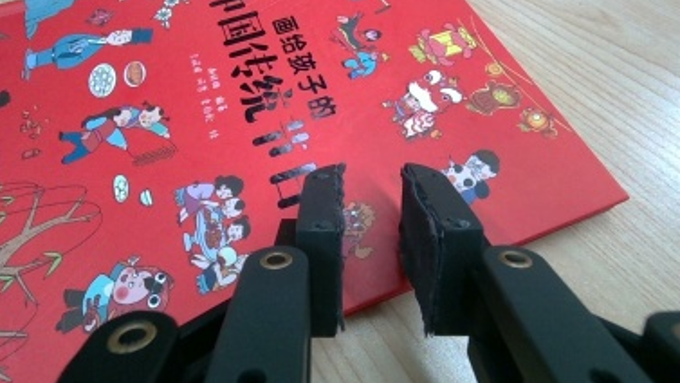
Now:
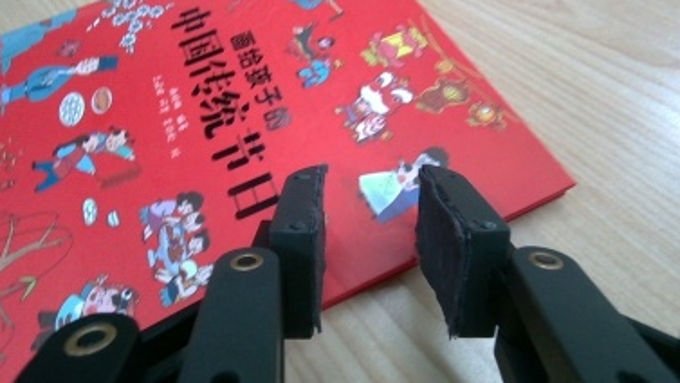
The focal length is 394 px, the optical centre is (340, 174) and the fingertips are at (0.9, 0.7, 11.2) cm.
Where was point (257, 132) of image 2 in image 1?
[300, 120]
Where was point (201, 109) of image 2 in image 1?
[241, 91]
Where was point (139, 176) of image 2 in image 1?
[175, 155]
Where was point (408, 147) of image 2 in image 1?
[458, 147]
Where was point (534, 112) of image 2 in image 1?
[581, 123]
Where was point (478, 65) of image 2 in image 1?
[527, 72]
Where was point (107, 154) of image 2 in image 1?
[140, 130]
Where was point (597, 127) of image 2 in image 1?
[644, 142]
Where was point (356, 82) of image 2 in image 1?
[404, 77]
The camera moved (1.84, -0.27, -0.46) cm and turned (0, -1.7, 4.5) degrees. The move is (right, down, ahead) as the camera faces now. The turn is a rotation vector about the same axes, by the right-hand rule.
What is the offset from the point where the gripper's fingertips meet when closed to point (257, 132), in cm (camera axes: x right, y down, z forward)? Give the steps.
Same point in image 1: (300, 120)
Lens distortion: small
With the camera's turn undone = (300, 120) rotated by (0, 1.7, -4.5) degrees = (308, 123)
Parallax in x = 308 - 257 = 51 px
Pixels from centre = 308 - 340 = -32 px
Depth = (focal length * move right - pixels from centre * move ahead) / parallax = (394 * 1.84 - (-32) * (-0.46)) / 51 = (724.96 - 14.72) / 51 = 710.24 / 51 = 13.9 cm
Right of the camera = (x - centre x) * depth / focal length = (257 - 340) * 13.9 / 394 = -2.9 cm
Down from the camera = (y - centre y) * depth / focal length = (132 - 174) * 13.9 / 394 = -1.5 cm
From the fingertips = (right, down, depth) - fingertips = (-2.9, -1.5, 13.9) - (0.9, 0.7, 11.2) = (-3.8, -2.2, 2.7) cm
Between the fingers? no
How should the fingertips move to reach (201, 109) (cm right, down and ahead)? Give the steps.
Same point in image 1: (241, 91)
Lens distortion: small
With the camera's turn undone = (241, 91) rotated by (0, 1.7, -4.5) degrees = (247, 99)
Parallax in x = 247 - 201 = 46 px
Pixels from centre = 247 - 340 = -93 px
Depth = (focal length * move right - pixels from centre * move ahead) / parallax = (394 * 1.84 - (-93) * (-0.46)) / 46 = (724.96 - 42.78) / 46 = 682.18 / 46 = 14.8 cm
Right of the camera = (x - centre x) * depth / focal length = (201 - 340) * 14.8 / 394 = -5.2 cm
Down from the camera = (y - centre y) * depth / focal length = (109 - 174) * 14.8 / 394 = -2.4 cm
From the fingertips = (right, down, depth) - fingertips = (-5.2, -2.4, 14.8) - (0.9, 0.7, 11.2) = (-6.1, -3.1, 3.6) cm
Between the fingers? no
